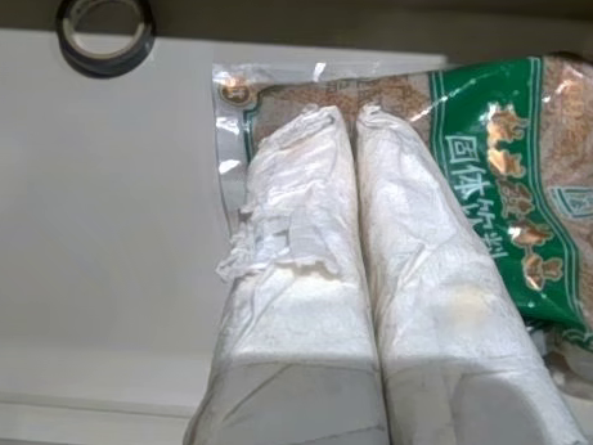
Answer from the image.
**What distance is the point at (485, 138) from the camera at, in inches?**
I'd estimate 18.7 in.

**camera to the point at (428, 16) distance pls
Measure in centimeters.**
Depth: 53.8 cm.

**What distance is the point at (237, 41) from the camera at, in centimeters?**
Somewhere near 53.6 cm.

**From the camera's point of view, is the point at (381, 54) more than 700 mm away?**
No

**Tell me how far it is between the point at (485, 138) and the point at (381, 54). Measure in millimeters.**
The distance is about 101 mm.

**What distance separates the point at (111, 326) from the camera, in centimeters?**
I'd say 50.1 cm.

